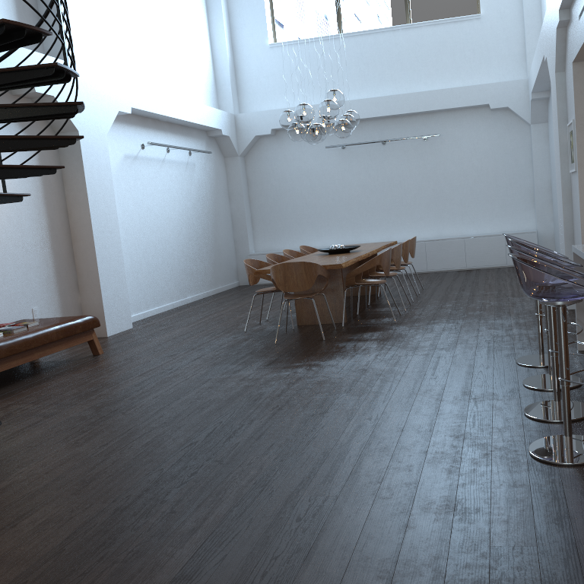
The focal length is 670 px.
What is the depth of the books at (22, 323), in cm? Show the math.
Opposite edges: (12, 323), (39, 325)
True size ≈ 26.7 cm
Size in the image = √((39 - 12)² + (325 - 323)²) = 27 px
Distance from the camera = focal length × true size / size in the image = 670 × 26.7 / 27 = 662.6 cm
